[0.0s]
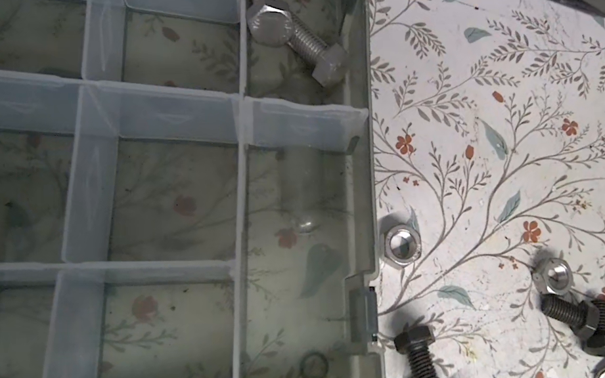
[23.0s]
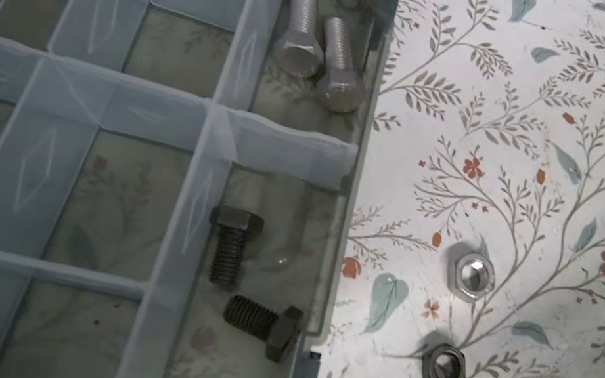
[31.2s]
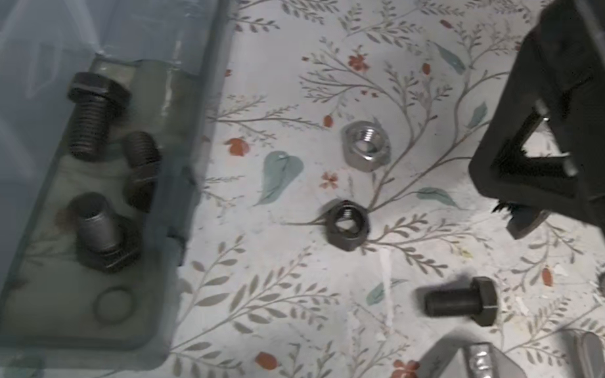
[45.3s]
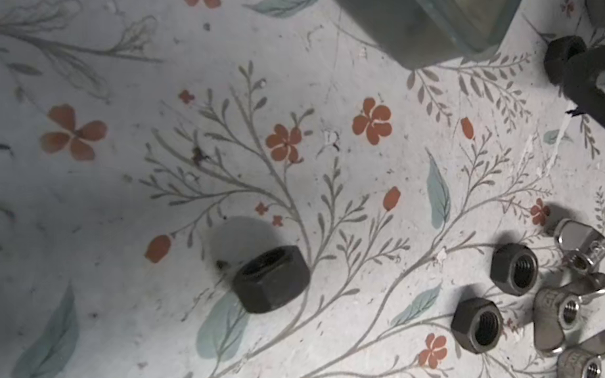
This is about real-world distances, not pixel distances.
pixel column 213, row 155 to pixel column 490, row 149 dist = 5 inches
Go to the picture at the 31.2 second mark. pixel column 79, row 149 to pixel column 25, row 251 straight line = 2 inches
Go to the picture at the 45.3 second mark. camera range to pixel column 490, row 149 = 8 inches
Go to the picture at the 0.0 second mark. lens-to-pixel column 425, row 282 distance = 11 inches
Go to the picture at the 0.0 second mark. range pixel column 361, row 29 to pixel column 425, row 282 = 6 inches
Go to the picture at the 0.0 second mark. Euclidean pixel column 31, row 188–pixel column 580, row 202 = 13 inches
